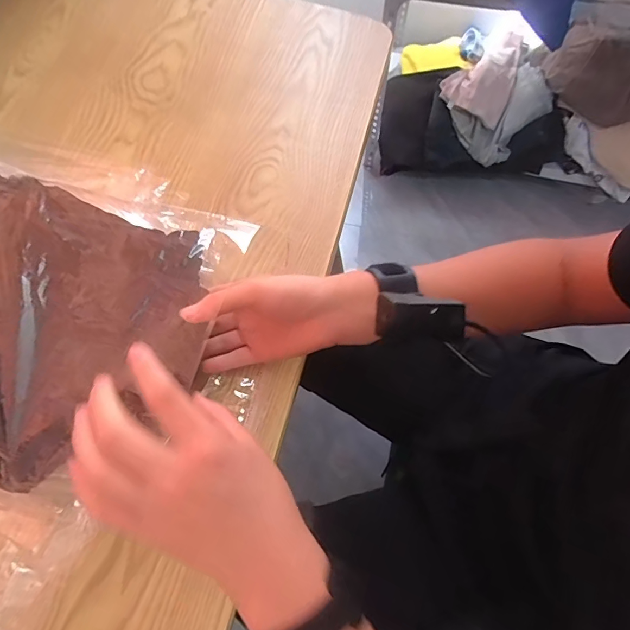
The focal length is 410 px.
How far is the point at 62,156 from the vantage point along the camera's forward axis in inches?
19.10

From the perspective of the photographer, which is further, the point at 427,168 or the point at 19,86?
the point at 427,168

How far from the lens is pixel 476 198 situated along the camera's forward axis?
1283 millimetres

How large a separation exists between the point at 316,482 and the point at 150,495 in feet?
2.866

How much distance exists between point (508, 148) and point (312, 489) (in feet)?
3.466

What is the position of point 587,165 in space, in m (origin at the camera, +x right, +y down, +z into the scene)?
(0.751, -0.414, 1.128)

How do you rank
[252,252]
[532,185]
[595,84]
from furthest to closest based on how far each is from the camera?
[532,185] > [595,84] > [252,252]

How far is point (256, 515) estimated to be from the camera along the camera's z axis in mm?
241

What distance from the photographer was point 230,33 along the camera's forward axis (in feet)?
1.849

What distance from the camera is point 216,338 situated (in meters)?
0.399

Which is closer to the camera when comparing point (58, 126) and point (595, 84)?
point (58, 126)

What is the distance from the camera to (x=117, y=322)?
0.326 meters

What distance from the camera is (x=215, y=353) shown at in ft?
1.291

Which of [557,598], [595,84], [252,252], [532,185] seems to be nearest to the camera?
[557,598]

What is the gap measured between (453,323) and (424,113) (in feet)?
3.444

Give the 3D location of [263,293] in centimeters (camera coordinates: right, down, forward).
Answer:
(-4.1, -1.8, 33.3)

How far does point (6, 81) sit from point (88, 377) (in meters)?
0.500

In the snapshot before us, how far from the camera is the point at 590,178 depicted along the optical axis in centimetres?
118.0

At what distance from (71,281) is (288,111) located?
0.331 m

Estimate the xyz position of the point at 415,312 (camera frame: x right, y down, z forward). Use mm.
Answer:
(73, -2, 304)

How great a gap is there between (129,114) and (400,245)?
35.52 inches

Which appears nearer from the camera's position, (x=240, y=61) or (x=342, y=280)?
(x=342, y=280)

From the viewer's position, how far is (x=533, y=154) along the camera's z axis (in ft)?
3.777
